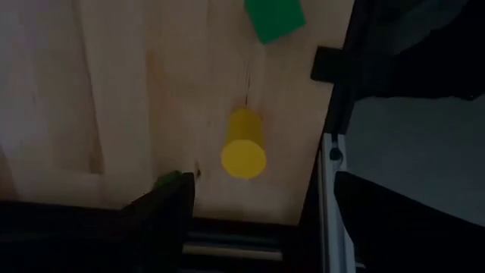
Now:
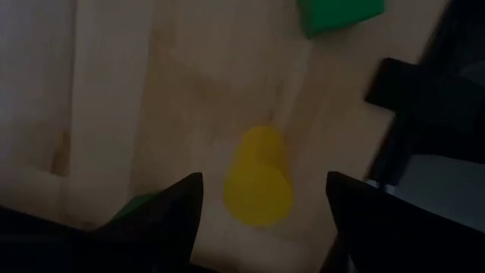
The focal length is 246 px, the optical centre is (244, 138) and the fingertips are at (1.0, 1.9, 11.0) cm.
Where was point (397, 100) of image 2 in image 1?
[332, 76]
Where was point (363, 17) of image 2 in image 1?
[294, 27]
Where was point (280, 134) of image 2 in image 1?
[255, 113]
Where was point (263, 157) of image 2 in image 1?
[243, 135]
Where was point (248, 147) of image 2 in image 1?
[233, 129]
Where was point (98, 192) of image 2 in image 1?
[130, 180]
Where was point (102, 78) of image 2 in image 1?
[116, 96]
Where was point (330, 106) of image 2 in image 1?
[288, 87]
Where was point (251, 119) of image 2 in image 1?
[232, 106]
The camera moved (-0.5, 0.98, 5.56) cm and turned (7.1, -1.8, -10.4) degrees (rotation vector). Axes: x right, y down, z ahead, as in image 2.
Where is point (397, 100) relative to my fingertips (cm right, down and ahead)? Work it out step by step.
Same point in image 1: (332, 76)
Lens distortion: small
Corrected for the turn = (332, 76) rotated by (-7.1, 1.8, 10.4) degrees = (346, 124)
Parallax in x = 346 − 397 = -51 px
Pixels from centre = 346 − 244 = 102 px
Depth = (focal length × move right − pixels from centre × move ahead) ÷ parallax = (246 × (-0.5) − 102 × 5.56) ÷ (-51) = (-123 − 567.12) ÷ (-51) = -690.12 ÷ (-51) = 13.5 cm
Right of the camera = (x − centre x) × depth ÷ focal length = (397 − 244) × 13.5 ÷ 246 = 8.4 cm
Down from the camera = (y − centre y) × depth ÷ focal length = (100 − 138) × 13.5 ÷ 246 = -2.1 cm
Offset = (right, down, depth) − fingertips = (8.4, -2.1, 13.5) − (1.0, 1.9, 11.0) = (7.4, -4.0, 2.5) cm
If I closed now, would that point be between the fingertips? no
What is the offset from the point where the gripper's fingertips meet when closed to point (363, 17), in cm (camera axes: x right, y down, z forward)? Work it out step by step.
Same point in image 1: (294, 27)
Lens distortion: small
Corrected for the turn = (294, 27) rotated by (-7.1, 1.8, 10.4) degrees = (316, 72)
Parallax in y = 72 − 17 = 55 px
Pixels from centre = 72 − 138 = -66 px
Depth = (focal length × move down − pixels from centre × move ahead) ÷ parallax = (246 × 0.98 − (-66) × 5.56) ÷ 55 = (241.08 − (-366.96)) ÷ 55 = 608.04 ÷ 55 = 11.1 cm
Right of the camera = (x − centre x) × depth ÷ focal length = (363 − 244) × 11.1 ÷ 246 = 5.4 cm
Down from the camera = (y − centre y) × depth ÷ focal length = (17 − 138) × 11.1 ÷ 246 = -5.5 cm
Offset = (right, down, depth) − fingertips = (5.4, -5.5, 11.1) − (1.0, 1.9, 11.0) = (4.4, -7.4, 0.1) cm
If I closed now, would that point be between the fingertips? no
